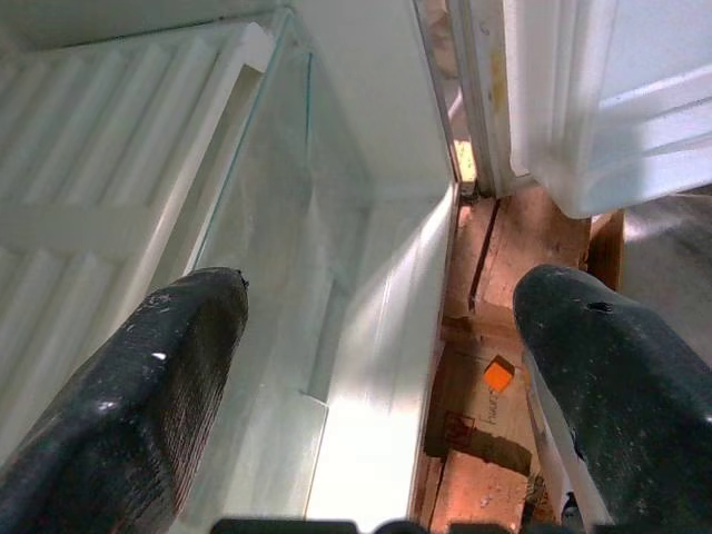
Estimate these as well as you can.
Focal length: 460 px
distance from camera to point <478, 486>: 20 in
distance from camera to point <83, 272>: 8 in
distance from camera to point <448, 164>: 18 in
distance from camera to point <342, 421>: 16 in
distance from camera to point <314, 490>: 15 in
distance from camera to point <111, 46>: 11 in
